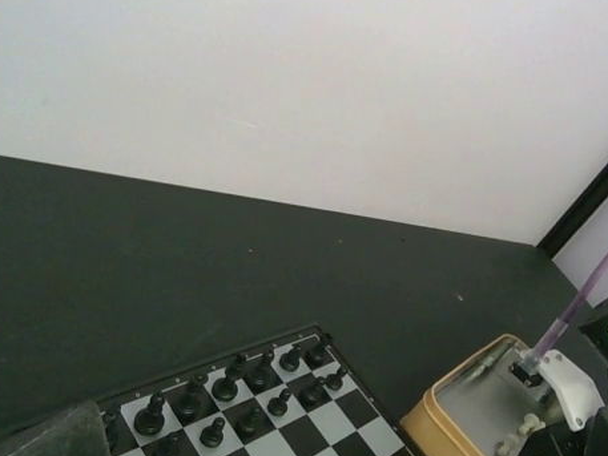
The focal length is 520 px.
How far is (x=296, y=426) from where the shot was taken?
15.53 inches

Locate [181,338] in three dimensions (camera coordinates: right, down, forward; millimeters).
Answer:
(-102, 93, 442)

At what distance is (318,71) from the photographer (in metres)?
0.603

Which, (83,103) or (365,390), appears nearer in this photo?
(365,390)

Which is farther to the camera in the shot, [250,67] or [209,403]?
[250,67]

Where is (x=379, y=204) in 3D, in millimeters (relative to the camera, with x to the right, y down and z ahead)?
(113, -34, 768)

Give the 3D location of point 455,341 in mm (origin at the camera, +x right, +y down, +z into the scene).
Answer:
(177, 132, 590)

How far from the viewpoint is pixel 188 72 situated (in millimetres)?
561

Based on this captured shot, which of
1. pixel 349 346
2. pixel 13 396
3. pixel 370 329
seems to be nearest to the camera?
pixel 13 396

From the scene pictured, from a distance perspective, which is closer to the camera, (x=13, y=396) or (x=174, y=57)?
(x=13, y=396)

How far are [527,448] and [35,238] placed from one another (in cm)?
45.3

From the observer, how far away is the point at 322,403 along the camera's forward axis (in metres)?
0.422

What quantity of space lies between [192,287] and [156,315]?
53 mm

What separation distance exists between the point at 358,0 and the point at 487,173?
361mm

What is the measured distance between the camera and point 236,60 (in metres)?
0.568

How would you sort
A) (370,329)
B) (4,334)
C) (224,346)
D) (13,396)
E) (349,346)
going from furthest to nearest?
1. (370,329)
2. (349,346)
3. (224,346)
4. (4,334)
5. (13,396)

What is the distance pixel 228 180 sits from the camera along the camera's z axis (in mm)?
662

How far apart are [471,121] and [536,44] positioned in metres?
0.125

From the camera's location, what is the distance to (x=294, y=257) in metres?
0.599

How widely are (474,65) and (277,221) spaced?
1.041ft

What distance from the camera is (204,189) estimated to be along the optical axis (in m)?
0.650

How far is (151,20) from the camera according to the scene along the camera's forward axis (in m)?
0.519

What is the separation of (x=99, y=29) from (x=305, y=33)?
0.663ft
